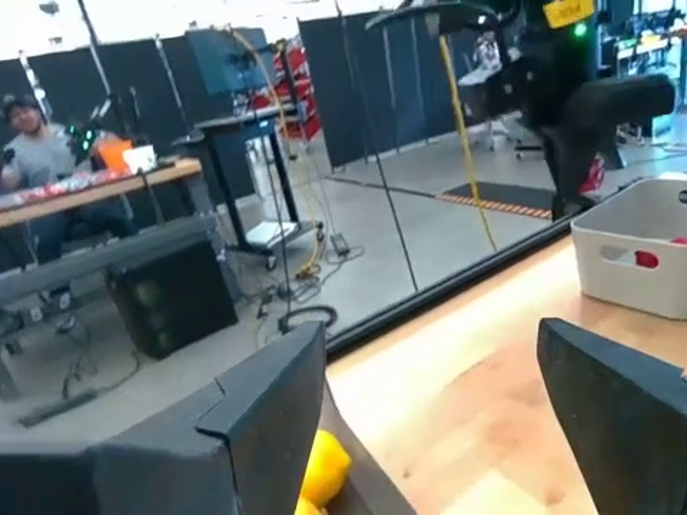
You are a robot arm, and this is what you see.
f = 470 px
### Guess how far the surface at (610, 461) is from the lens. Measure in m.
0.07

### How far apart are the surface at (581, 245) and the surface at (241, 279) in real space, point to point in m?
3.09

### Length of the straight line joining the surface at (497, 108) and the surface at (19, 279) in m?
2.90

### Which is closest to the camera between the surface at (374, 279) and the surface at (241, 279)?
surface at (374, 279)

### Which is at less depth: the surface at (581, 245) or the surface at (497, 108)?
surface at (497, 108)

### Depth reading at the surface at (19, 279) in m?
2.59

